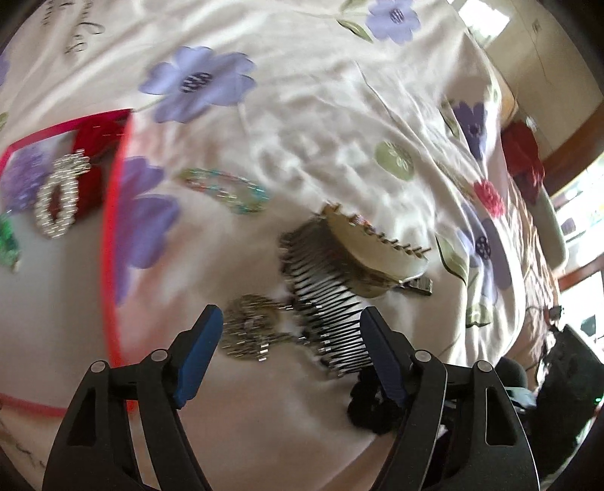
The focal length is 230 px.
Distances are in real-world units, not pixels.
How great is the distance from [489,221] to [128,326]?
528mm

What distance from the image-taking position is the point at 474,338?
205 millimetres

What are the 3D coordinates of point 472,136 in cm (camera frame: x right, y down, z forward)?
(52.2, -32.3, 46.2)

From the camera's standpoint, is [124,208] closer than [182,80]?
Yes

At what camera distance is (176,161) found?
8.08 inches

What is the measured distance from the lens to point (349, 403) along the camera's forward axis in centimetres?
13.9

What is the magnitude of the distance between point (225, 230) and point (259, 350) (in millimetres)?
96

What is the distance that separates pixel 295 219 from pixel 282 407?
151 millimetres

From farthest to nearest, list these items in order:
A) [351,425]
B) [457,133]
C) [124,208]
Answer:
[457,133], [124,208], [351,425]

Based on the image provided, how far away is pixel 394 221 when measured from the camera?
236mm

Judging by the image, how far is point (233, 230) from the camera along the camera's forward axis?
0.607 ft

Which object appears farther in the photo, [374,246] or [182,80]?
[182,80]

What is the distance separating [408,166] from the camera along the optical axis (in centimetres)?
28.4

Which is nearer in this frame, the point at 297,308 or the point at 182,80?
the point at 297,308

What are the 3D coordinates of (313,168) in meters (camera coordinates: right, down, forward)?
(0.024, -0.085, 0.237)

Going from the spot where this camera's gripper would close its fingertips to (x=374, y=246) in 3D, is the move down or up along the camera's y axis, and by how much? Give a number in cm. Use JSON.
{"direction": "up", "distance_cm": 3.7}

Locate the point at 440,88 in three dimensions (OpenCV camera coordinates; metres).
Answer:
(0.418, -0.449, 0.434)

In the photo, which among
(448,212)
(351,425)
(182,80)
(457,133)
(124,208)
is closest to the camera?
(351,425)

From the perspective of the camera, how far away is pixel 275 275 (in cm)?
17.8

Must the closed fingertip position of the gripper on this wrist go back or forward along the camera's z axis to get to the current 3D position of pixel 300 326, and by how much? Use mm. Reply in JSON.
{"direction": "forward", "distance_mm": 36}

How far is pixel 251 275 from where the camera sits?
0.17 m

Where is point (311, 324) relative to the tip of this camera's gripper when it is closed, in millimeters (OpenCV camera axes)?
(15, 22, 39)

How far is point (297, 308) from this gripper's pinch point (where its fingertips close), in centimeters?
4.3

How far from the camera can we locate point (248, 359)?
0.481ft

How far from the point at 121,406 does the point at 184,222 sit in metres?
0.15

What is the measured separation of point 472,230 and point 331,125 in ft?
0.90

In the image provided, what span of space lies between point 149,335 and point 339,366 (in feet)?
0.47
